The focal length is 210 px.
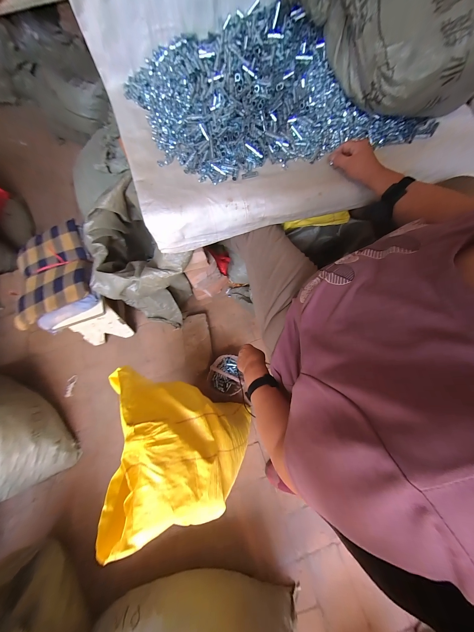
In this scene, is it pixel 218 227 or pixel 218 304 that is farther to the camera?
pixel 218 304

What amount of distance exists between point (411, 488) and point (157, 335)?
909 mm

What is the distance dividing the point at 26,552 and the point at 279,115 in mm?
1373

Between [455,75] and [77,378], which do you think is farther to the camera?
[77,378]

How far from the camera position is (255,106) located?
0.522 metres

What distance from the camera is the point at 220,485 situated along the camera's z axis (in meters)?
0.456

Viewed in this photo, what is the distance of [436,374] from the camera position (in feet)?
0.479

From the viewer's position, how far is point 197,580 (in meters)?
0.573

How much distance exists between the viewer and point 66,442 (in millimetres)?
733

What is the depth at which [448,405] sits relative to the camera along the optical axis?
0.128 m

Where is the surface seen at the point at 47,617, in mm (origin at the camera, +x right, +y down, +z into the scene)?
(-472, 751, 525)

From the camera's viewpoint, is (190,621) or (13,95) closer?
(190,621)

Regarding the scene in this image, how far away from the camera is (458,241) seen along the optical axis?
21.2 cm

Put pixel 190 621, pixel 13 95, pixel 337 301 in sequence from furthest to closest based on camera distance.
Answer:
pixel 13 95, pixel 190 621, pixel 337 301

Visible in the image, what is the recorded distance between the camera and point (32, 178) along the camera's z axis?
4.197 feet

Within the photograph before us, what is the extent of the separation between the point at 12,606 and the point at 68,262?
2.893 ft

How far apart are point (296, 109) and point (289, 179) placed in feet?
0.603

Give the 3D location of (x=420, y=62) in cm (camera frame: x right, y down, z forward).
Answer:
(37.7, -52.0, 43.3)

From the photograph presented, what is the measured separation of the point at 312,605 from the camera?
598mm

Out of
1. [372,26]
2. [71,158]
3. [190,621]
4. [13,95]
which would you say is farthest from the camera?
[13,95]

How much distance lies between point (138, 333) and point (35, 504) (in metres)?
0.655

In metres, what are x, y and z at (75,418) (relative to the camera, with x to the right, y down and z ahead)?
(-0.613, 0.389, 0.798)

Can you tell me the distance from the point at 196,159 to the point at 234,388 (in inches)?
28.91
